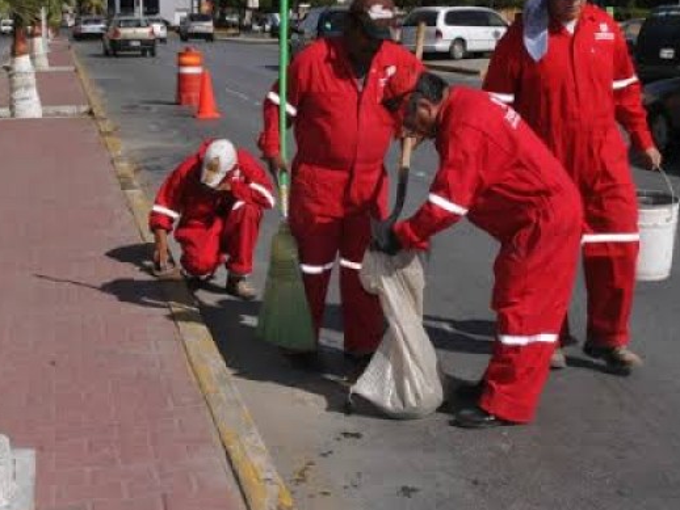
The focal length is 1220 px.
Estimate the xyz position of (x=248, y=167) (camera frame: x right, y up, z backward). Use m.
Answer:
(-0.56, 0.54, -7.55)

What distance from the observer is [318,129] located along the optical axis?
569 cm

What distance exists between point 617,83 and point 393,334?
1784 millimetres

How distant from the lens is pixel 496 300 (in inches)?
203

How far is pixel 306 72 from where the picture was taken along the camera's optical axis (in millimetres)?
5714

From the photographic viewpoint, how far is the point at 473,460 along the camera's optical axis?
16.1 feet

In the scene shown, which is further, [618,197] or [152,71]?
[152,71]

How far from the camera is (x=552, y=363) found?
6018mm

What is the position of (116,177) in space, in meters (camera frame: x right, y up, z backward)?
(-2.29, 0.79, -12.56)

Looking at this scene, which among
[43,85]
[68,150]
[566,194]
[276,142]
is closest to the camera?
[566,194]

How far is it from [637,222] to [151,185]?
752 centimetres

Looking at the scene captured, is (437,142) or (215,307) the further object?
(215,307)

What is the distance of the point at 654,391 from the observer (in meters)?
5.74

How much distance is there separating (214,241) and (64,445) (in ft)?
9.76

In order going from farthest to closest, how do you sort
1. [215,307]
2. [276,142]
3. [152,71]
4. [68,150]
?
[152,71]
[68,150]
[215,307]
[276,142]

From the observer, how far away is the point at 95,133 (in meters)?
17.2

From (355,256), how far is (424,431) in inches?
40.3

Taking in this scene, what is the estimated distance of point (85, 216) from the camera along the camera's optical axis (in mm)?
10146

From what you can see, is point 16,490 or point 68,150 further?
point 68,150

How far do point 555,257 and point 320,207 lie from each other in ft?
4.02

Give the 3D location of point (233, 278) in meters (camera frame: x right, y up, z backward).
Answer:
(-0.68, -0.15, -7.75)

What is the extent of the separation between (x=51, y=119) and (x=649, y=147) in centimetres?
1472

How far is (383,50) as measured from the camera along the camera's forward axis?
5.63 m
